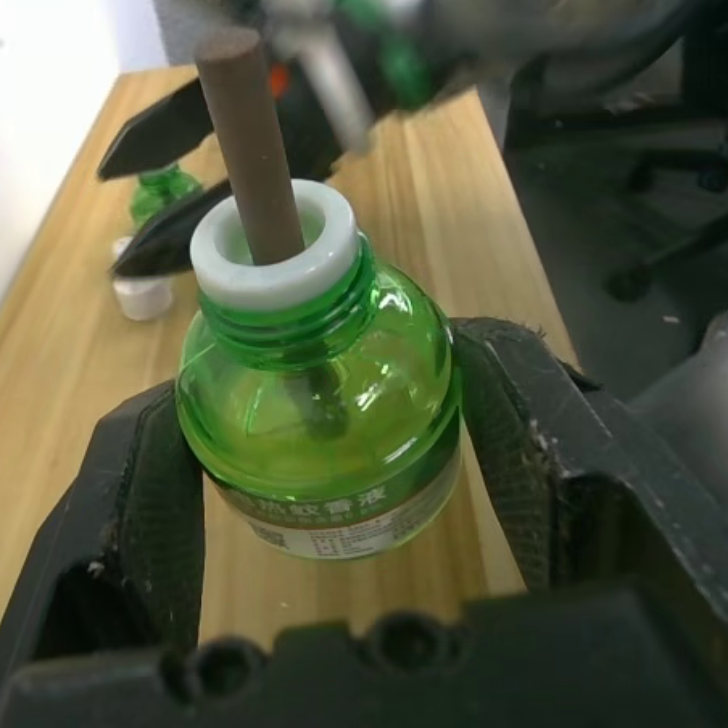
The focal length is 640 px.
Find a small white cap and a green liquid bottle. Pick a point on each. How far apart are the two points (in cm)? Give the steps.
Small white cap: pixel (145, 300), depth ~ 32.1 cm
Green liquid bottle: pixel (160, 187), depth ~ 34.8 cm
Difference across the image ~ 6.3 cm
Depth difference = 34.8 - 32.1 = 2.7 cm
Straight-line distance = sqrt(difference across the image**2 + depth difference**2) = sqrt(6.3**2 + 2.7**2) = 6.9 cm
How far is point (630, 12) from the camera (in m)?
0.231
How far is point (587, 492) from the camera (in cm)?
6.3
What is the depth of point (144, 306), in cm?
32.4
